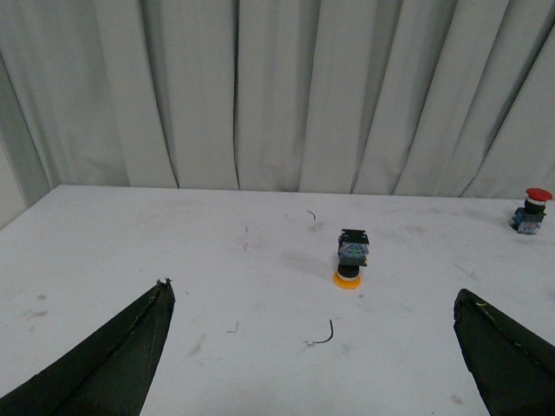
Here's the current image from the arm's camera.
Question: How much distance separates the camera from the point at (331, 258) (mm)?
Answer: About 527 millimetres.

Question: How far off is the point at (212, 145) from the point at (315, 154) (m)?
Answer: About 0.188 metres.

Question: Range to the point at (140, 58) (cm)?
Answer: About 53.7 centimetres.

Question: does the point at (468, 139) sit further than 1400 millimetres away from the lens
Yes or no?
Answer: No.

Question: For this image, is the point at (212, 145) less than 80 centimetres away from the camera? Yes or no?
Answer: Yes.

